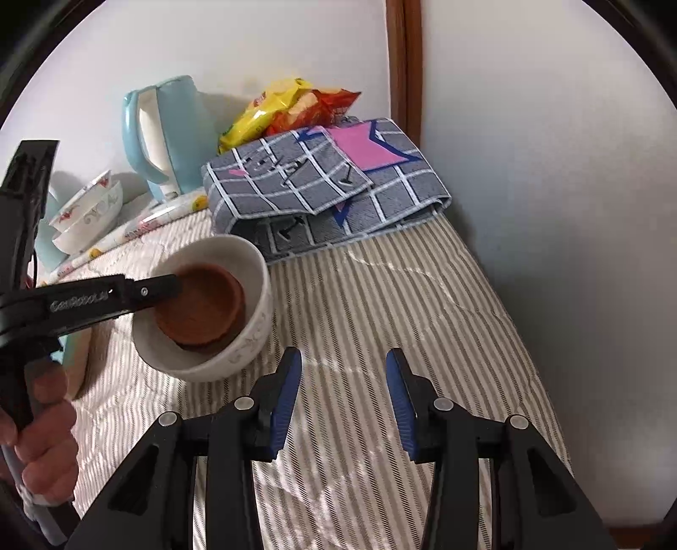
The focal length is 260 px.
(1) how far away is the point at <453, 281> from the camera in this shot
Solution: 23.0 centimetres.
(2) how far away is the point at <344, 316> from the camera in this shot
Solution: 21.7 centimetres.
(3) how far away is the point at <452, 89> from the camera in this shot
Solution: 30.9 centimetres.
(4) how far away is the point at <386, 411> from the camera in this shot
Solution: 16.8 centimetres.
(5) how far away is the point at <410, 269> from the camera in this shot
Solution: 24.3 centimetres.
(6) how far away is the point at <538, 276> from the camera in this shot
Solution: 27.8 centimetres.
